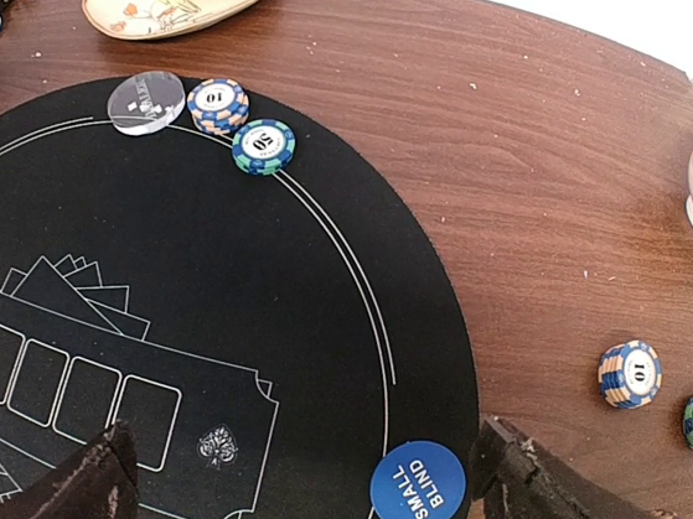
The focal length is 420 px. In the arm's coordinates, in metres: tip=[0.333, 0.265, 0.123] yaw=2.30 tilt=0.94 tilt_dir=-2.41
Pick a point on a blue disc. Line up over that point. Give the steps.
Blue disc: pixel (418, 483)
Where the gripper would land: (312, 450)
Error right in the image ≈ 0.051 m
Error up in the image ≈ -0.020 m
Image right, in the arm's axes = (cos(yaw), sin(yaw)) = (cos(2.30), sin(2.30)) = (-0.666, 0.746)
Image up, in the arm's axes = (-sin(yaw), cos(yaw)) = (-0.746, -0.666)
Move = error right * image right + error up * image up = 0.051 * (-0.666, 0.746) + (-0.020) * (-0.746, -0.666) = (-0.019, 0.051) m
New position = tip + move = (0.333, 0.265) + (-0.019, 0.051) = (0.314, 0.316) m
Length of the move = sqrt((-0.019)^2 + 0.051^2) = 0.054 m
Already lined up (within 0.02 m)? 0.054 >= 0.02, so no
